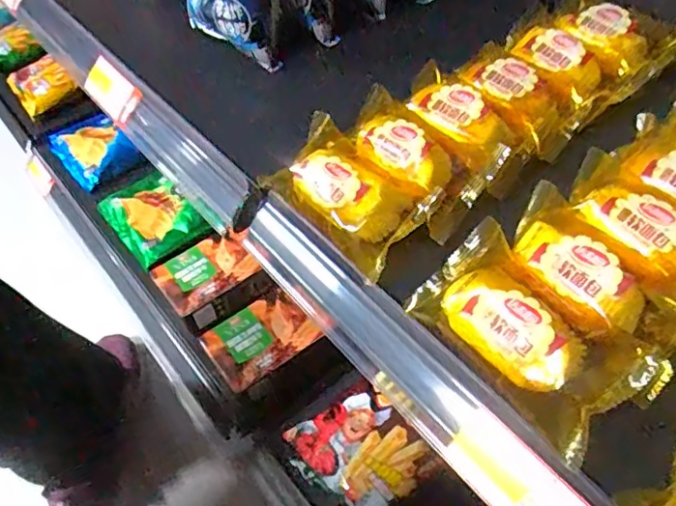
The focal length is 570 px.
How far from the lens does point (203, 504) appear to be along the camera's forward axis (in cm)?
66.7

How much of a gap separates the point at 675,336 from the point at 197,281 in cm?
54.3

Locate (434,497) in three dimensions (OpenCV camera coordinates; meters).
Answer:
(0.095, 0.240, 0.556)

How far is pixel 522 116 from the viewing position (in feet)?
1.344

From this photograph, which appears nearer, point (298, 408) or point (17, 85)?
point (298, 408)

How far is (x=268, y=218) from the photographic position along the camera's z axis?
1.376ft

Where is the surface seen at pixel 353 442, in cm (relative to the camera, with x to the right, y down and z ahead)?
(1.5, 19.0, 56.8)

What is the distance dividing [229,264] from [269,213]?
1.058 ft

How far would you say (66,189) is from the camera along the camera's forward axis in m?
0.910

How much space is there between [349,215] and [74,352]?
37.0cm

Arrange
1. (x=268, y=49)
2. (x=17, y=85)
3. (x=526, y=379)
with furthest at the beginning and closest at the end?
1. (x=17, y=85)
2. (x=268, y=49)
3. (x=526, y=379)

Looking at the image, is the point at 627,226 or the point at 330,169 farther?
the point at 330,169

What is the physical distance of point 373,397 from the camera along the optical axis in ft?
1.960

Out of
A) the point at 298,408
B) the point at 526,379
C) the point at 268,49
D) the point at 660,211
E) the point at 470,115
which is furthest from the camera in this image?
the point at 298,408

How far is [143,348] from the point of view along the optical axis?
32.85 inches

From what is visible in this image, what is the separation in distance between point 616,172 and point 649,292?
0.102m

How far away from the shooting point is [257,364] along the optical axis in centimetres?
63.6

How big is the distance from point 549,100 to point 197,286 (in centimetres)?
46.1

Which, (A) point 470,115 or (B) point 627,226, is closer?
(B) point 627,226

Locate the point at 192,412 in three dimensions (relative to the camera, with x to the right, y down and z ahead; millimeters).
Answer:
(-192, 212, 752)

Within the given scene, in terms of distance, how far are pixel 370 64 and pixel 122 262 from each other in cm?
44.9

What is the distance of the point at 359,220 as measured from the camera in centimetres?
36.2

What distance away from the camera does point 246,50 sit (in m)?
0.512
